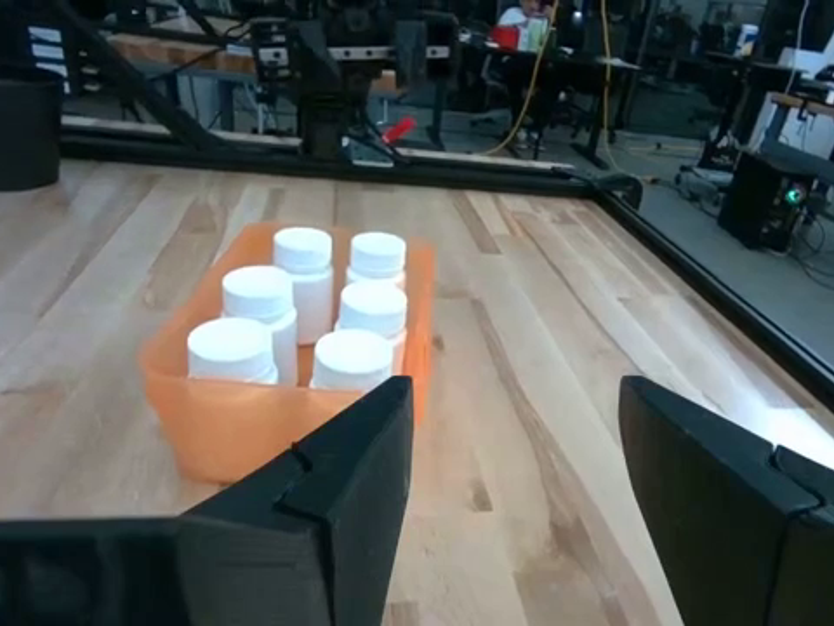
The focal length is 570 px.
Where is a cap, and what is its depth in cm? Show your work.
Position in the image: (303, 244)
Edges: (273, 250), (330, 250)
Apparent size = 330 − 273 = 57 px
Physical size ≈ 3.3 cm
Distance from the camera = focal length × physical size ÷ apparent size = 570 × 3.3 ÷ 57 = 33.0 cm
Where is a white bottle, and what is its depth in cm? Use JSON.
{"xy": [258, 296], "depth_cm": 28.3}
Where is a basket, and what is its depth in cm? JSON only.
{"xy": [233, 423], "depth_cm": 23.8}
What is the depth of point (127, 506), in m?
0.252
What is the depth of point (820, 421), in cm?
39.3
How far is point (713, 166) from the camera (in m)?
3.737
